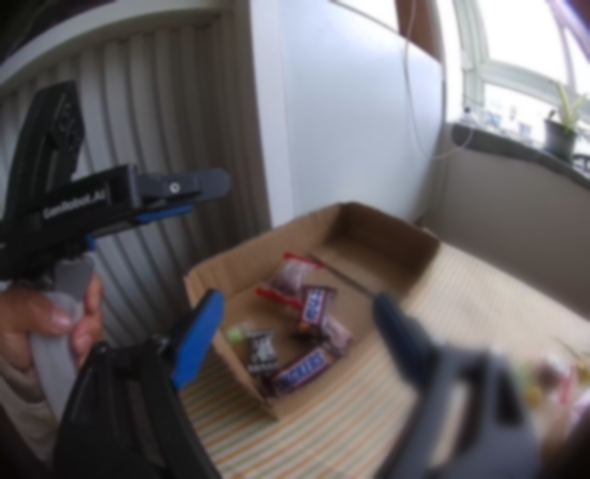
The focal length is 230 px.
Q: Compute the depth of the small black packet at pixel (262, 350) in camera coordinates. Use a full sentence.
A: From the viewpoint of this photo, the small black packet at pixel (262, 350) is 18.6 centimeters away.
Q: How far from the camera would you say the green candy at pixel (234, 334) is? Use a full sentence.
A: The camera is separated from the green candy at pixel (234, 334) by 20.5 centimeters.
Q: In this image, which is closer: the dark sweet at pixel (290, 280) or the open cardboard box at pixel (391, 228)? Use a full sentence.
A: Weighing the dark sweet at pixel (290, 280) against the open cardboard box at pixel (391, 228) for camera distance, the nearer is the dark sweet.
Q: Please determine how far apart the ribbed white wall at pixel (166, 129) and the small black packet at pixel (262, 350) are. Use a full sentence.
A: A string stretched from the ribbed white wall at pixel (166, 129) to the small black packet at pixel (262, 350) would measure 30.8 centimeters.
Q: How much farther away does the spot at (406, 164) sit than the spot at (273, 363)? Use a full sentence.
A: The depth of the spot at (406, 164) minus the depth of the spot at (273, 363) comes out to 29.4 centimeters.
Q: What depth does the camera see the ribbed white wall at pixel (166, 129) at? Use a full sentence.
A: By my estimate, the ribbed white wall at pixel (166, 129) is 26.2 centimeters from the camera.
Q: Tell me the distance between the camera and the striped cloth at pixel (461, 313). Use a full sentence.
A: The range from the camera to the striped cloth at pixel (461, 313) is 20.6 centimeters.
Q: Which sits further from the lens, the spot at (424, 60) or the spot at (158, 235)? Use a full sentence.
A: For the spot at (158, 235) versus the spot at (424, 60), the deeper object is the spot at (424, 60).
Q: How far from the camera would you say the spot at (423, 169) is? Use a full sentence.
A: The distance from the camera to the spot at (423, 169) is 55.4 centimeters.
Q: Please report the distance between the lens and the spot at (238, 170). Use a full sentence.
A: The spot at (238, 170) is at a depth of 30.0 centimeters.
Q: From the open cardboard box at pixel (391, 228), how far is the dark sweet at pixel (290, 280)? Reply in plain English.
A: Straight-line distance, the open cardboard box at pixel (391, 228) to the dark sweet at pixel (290, 280): 15.6 centimeters.
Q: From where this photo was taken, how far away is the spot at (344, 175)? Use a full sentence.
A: From the viewpoint of this photo, the spot at (344, 175) is 34.3 centimeters away.
